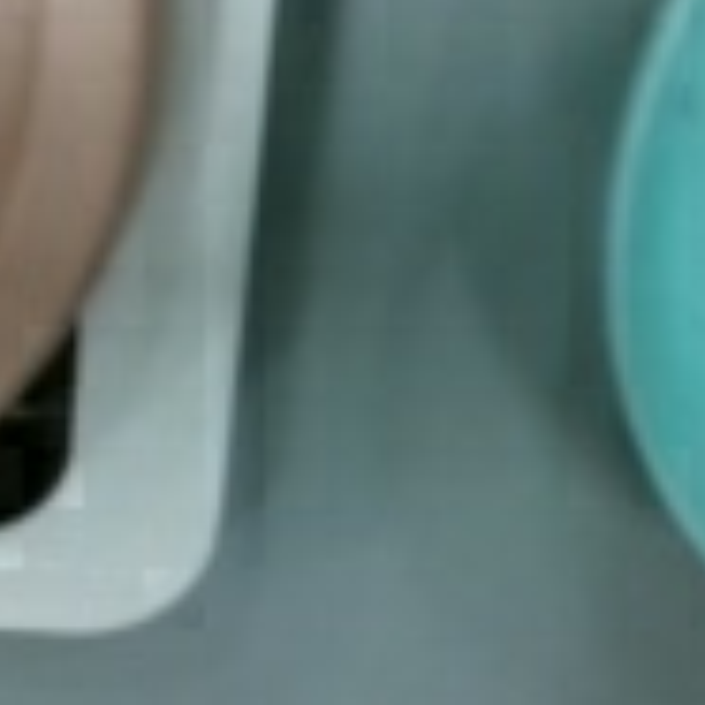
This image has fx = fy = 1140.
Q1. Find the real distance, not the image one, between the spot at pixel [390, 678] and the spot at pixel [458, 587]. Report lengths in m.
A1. 0.021 m

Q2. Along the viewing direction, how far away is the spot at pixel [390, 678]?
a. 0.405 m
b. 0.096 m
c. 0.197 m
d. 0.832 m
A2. c

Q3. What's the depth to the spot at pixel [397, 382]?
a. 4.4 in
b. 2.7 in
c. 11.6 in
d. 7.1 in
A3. d

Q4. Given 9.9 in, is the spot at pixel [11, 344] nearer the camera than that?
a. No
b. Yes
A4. b

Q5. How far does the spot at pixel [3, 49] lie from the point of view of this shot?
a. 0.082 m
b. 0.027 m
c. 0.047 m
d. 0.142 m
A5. d

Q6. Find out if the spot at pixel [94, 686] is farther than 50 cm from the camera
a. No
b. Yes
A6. a

